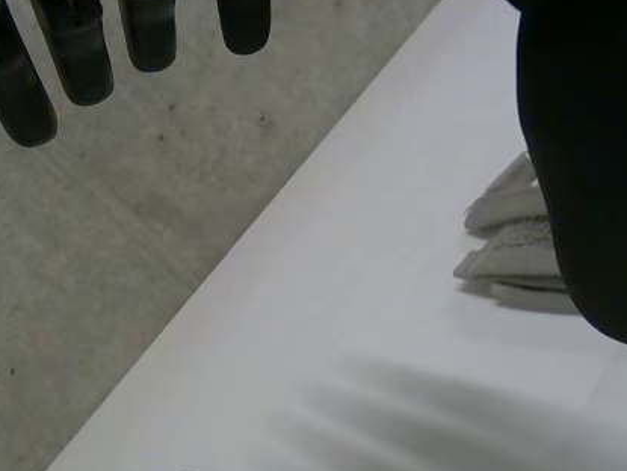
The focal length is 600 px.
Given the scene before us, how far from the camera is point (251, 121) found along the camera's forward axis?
755 mm

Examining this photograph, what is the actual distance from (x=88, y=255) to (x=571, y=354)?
1.785 ft

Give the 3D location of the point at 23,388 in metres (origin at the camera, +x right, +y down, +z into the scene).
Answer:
(-0.317, 0.167, 0.612)

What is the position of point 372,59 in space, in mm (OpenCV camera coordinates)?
(79, -242, 846)

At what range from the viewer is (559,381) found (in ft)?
0.772

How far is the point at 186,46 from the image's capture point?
0.718 meters

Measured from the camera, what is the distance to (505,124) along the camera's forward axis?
1.421ft

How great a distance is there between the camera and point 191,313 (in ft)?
2.154

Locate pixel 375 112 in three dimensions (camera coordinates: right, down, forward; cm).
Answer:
(7.0, -14.2, 70.7)

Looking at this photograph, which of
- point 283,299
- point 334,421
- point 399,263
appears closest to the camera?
point 334,421

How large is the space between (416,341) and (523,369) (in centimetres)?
7.3

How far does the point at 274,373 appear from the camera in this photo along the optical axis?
15.69 inches

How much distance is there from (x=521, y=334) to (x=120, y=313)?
1.674 feet

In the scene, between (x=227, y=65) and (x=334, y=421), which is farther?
(x=227, y=65)

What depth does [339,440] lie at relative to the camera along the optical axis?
0.299 metres

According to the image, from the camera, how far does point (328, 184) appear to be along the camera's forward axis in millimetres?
628

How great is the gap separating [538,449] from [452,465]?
3.6 cm

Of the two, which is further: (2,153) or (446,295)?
(2,153)

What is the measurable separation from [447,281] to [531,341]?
0.083m

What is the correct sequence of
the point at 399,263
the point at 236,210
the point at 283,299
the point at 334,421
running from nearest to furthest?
the point at 334,421 < the point at 399,263 < the point at 283,299 < the point at 236,210

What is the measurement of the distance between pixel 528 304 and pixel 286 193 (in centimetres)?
47.7

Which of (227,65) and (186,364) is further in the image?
(227,65)

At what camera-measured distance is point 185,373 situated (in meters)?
0.521
